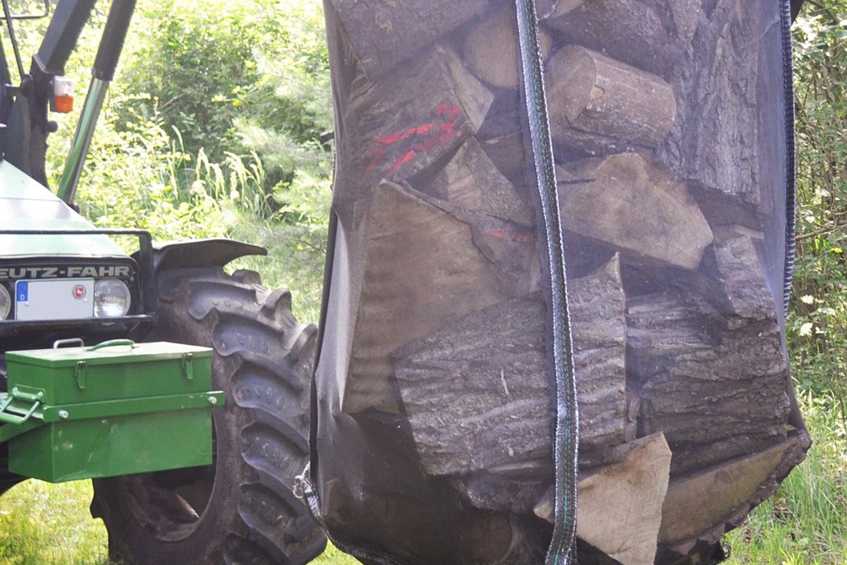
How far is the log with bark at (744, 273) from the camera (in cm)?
159.0
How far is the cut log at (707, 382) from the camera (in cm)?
156.8
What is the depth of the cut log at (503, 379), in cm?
142.9
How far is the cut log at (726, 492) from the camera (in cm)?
163.8
